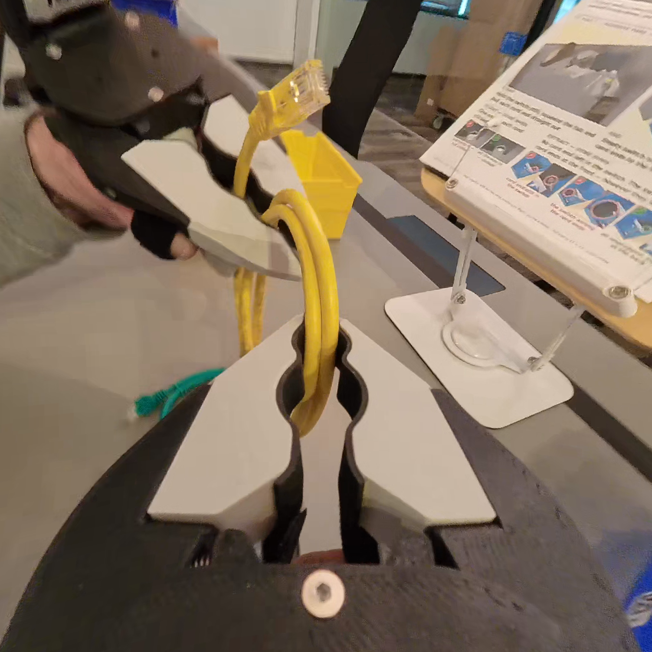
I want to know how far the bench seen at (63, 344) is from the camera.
372 millimeters
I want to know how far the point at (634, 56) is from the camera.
350 millimeters
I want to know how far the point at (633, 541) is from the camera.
307 millimeters
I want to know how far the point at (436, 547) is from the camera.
57 millimeters
